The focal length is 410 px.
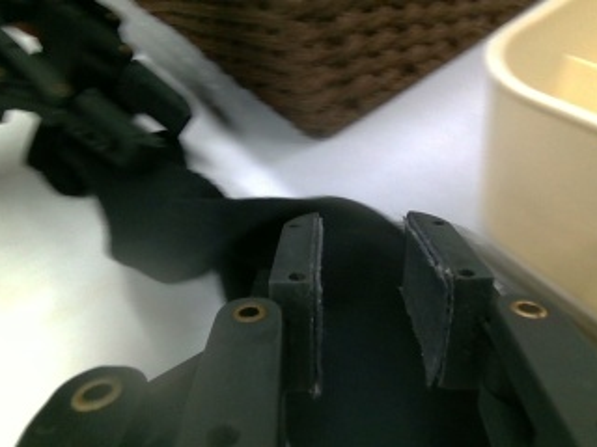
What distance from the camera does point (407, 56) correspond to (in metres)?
0.22

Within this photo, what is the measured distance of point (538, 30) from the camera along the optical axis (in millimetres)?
127

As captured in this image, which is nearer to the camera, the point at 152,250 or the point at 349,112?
the point at 152,250

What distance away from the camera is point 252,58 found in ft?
0.75

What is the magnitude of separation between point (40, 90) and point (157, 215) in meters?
0.07

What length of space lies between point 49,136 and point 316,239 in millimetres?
199

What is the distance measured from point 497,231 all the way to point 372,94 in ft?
0.35

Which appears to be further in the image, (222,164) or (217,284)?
(222,164)

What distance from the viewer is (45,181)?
244 mm

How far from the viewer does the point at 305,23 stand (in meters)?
0.17

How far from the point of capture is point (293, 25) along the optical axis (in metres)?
0.17

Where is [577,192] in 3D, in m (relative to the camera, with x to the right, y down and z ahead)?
(0.079, -0.009, 0.108)

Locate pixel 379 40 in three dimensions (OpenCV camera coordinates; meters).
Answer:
(0.042, -0.094, 0.204)

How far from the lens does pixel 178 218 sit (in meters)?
0.17

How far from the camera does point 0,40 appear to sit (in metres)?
0.17

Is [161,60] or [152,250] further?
[161,60]

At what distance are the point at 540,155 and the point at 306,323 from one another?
8.7cm
